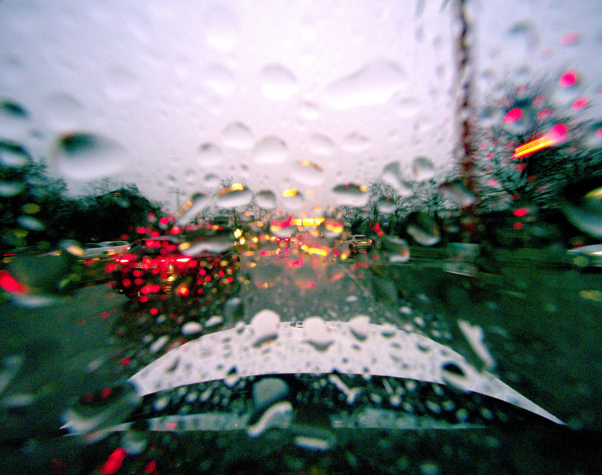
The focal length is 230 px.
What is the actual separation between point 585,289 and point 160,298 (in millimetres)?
9710

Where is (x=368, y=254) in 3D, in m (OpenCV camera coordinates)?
(4.96, 1.41, 17.57)

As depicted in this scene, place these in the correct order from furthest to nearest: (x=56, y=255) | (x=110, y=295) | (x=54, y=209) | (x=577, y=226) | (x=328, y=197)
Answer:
(x=328, y=197) > (x=54, y=209) > (x=577, y=226) > (x=56, y=255) > (x=110, y=295)

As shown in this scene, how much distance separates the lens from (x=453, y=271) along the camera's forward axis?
607 centimetres

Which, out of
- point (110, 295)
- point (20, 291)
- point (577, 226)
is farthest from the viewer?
point (577, 226)

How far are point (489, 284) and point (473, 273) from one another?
3.69 ft

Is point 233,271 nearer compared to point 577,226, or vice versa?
point 233,271

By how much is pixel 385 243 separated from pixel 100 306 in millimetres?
20464

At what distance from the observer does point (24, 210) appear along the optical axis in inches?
1064

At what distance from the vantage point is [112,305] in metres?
4.09

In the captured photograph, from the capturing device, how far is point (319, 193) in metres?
71.9

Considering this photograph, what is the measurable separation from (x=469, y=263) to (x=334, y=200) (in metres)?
67.6

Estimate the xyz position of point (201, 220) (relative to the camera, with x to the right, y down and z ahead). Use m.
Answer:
(-27.52, -4.15, 59.60)

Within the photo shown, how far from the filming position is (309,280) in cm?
7183

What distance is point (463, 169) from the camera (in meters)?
5.97

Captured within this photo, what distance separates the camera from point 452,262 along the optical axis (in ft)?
20.2

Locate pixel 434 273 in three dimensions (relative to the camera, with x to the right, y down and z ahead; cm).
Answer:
(470, 135, 817)

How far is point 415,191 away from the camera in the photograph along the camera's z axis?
25.0 m

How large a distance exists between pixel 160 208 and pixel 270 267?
53235mm

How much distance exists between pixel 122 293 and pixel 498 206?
90.5 ft

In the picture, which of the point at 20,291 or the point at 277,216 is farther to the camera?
the point at 277,216

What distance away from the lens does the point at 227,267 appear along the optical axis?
7829mm

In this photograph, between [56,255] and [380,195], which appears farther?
[380,195]
